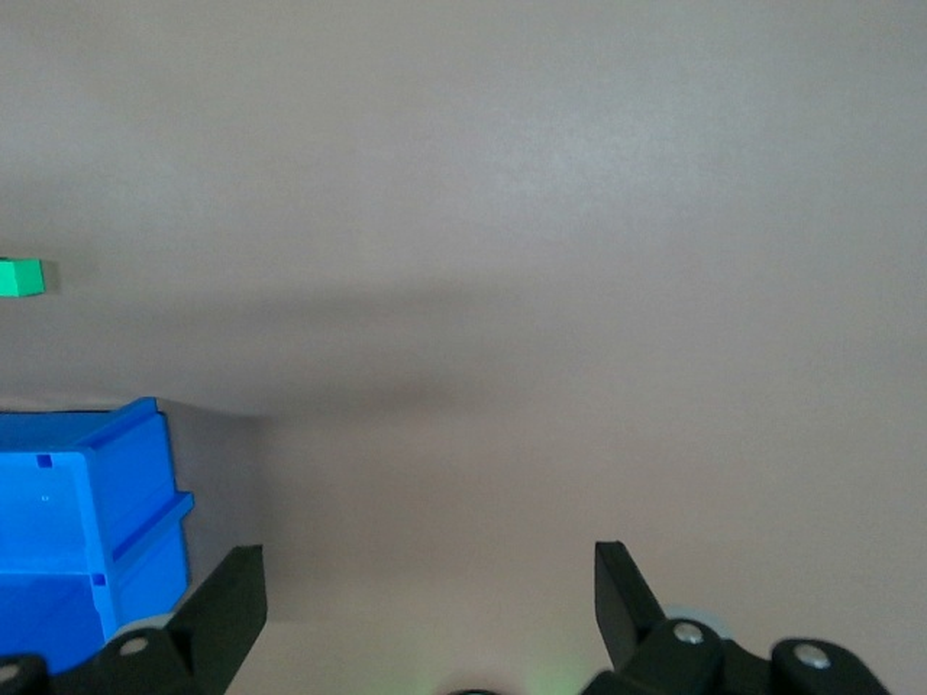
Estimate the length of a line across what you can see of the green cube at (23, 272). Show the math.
True size ≈ 3.7 cm
Endpoints: (23, 259), (23, 296)
Size in pixels = 296 - 259 = 37 px
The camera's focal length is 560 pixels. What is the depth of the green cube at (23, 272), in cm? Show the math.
Depth = focal length · true size / size in pixels = 560 · 3.7 / 37 = 56.0 cm
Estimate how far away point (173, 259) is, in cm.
58.3
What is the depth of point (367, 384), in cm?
60.2
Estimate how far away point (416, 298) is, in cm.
57.8
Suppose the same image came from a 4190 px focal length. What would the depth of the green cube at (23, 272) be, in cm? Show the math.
Depth = focal length · true size / size in pixels = 4190 · 3.7 / 37 = 419.0 cm
